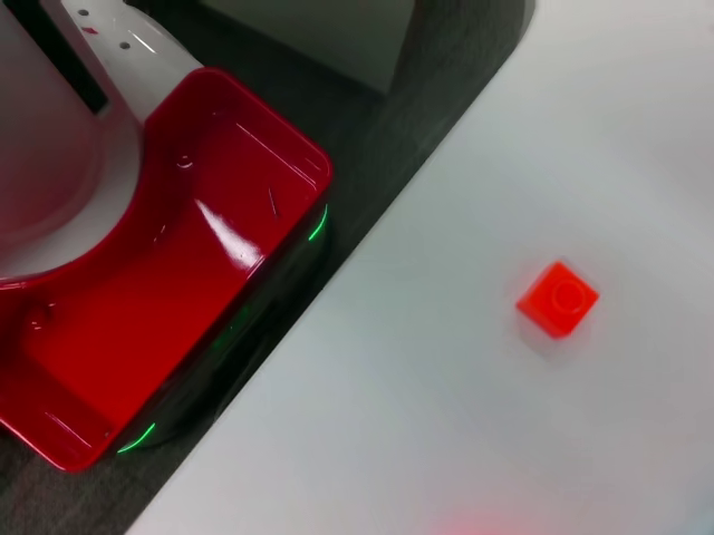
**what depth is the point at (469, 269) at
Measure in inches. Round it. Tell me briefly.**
The camera is 8 in from the point at (469, 269).

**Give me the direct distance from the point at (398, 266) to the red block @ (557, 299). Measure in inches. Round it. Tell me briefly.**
Estimated: 2 in.

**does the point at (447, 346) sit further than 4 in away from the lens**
Yep

